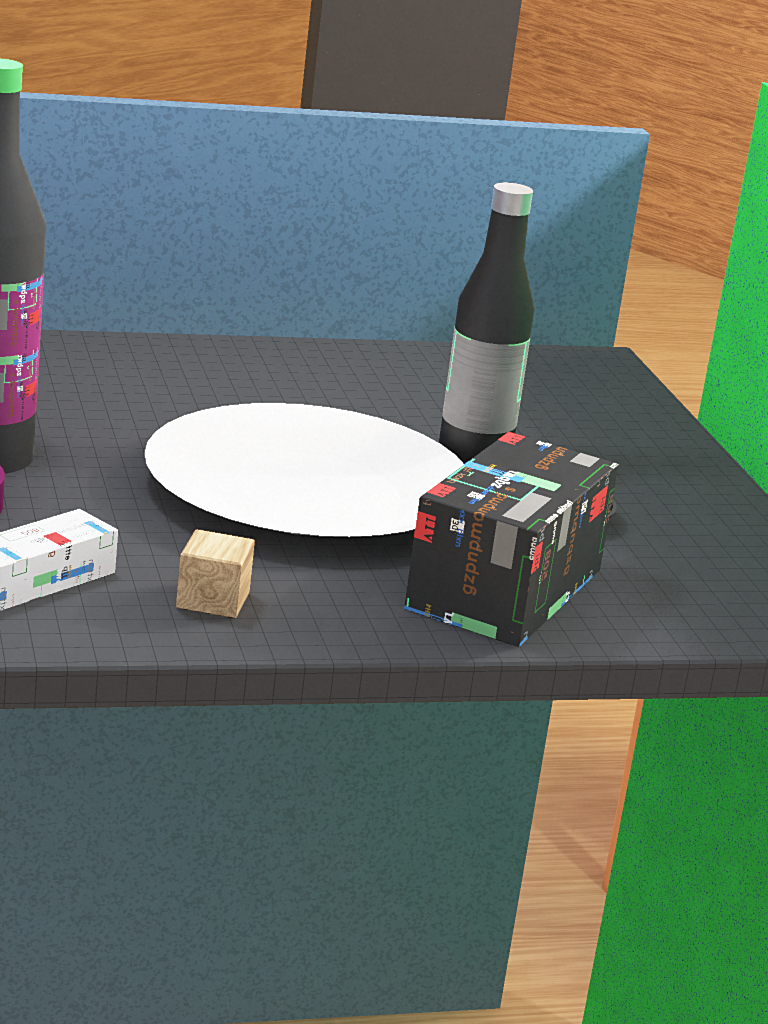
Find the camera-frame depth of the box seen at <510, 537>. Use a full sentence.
The image puts the box seen at <510, 537> at a depth of 1.43 m.
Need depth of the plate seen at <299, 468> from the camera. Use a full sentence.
Judging by eye, the plate seen at <299, 468> is 1.68 m from the camera.
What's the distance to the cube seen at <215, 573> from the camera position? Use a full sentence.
The distance between the lens and the cube seen at <215, 573> is 1.43 m.
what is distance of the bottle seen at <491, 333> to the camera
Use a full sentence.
Relative to the camera, the bottle seen at <491, 333> sits at a depth of 1.66 m.
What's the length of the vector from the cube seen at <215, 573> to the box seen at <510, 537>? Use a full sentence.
The straight-line distance between the cube seen at <215, 573> and the box seen at <510, 537> is 0.20 m.
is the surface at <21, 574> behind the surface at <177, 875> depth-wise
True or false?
false
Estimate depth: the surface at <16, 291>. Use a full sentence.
The range from the camera to the surface at <16, 291> is 1.56 m.
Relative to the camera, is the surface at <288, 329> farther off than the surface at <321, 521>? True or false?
true
